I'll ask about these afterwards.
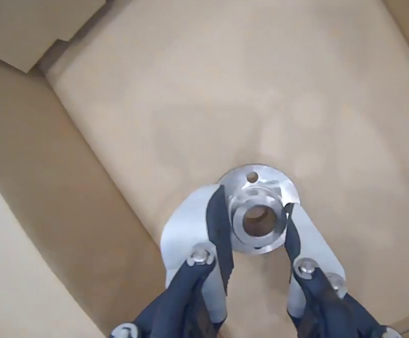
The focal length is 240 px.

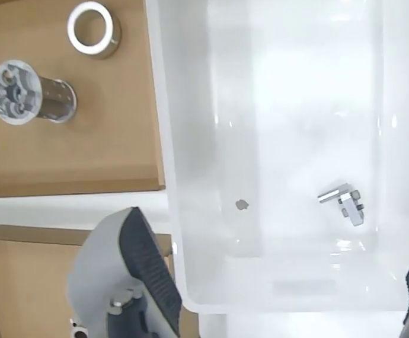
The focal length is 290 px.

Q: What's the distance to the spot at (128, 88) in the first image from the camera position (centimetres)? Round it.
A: 16cm.
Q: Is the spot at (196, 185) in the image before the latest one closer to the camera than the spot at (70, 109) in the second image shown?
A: Yes.
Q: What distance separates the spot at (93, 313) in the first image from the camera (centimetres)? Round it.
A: 11cm.
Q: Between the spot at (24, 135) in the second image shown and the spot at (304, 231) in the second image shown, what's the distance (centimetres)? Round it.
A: 35cm.
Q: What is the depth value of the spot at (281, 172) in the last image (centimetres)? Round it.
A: 29cm.
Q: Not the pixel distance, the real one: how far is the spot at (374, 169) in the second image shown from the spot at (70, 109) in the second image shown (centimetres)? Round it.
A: 34cm.
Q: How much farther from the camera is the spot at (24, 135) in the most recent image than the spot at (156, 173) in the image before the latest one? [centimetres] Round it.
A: 23cm.
